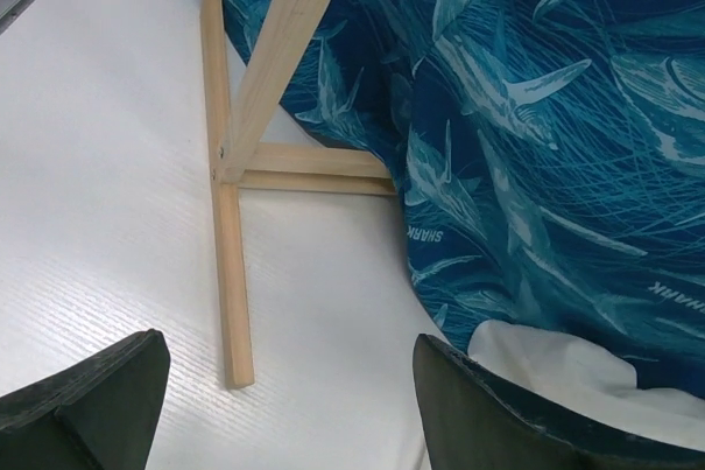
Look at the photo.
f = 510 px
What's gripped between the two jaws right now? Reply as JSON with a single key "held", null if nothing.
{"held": null}
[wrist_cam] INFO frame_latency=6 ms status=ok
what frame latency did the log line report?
6 ms
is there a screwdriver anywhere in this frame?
No, there's no screwdriver in view.
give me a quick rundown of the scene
A light wooden frame sits on a pale, whitish surface, with blue shark-print fabric covering the right side of the view. Some white cloth shows below the print at lower right, and two dark gripper jaws come in from the bottom corners.
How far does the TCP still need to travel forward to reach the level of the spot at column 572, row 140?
98 millimetres
